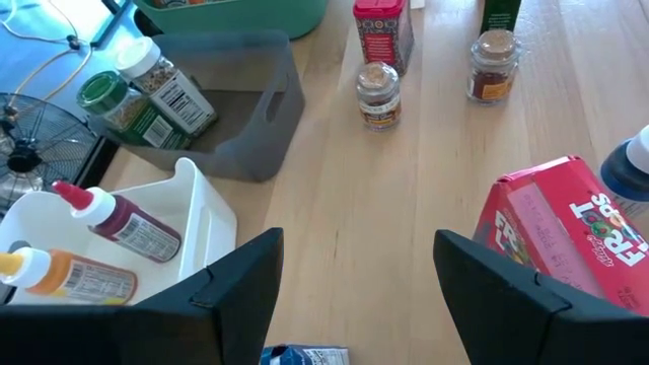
If you nudge a selection box from the small blue-capped bottle at column 625, row 166 to the white cap at column 138, row 56 on this image using arrow keys, do you press right or left?
left
Once the picture is rotated 180 degrees, which would have the smaller top-origin y pixel value, the small blue-capped bottle at column 625, row 166 or the white cap at column 138, row 56?
the small blue-capped bottle
Suppose someone pokes the white cap at column 138, row 56 so it slides left in the picture; does it go away from the centre or toward the centre of the frame?
away from the centre
Because of the red cereal box at column 553, row 223, which side of the frame is the risky lane, left or right?
right
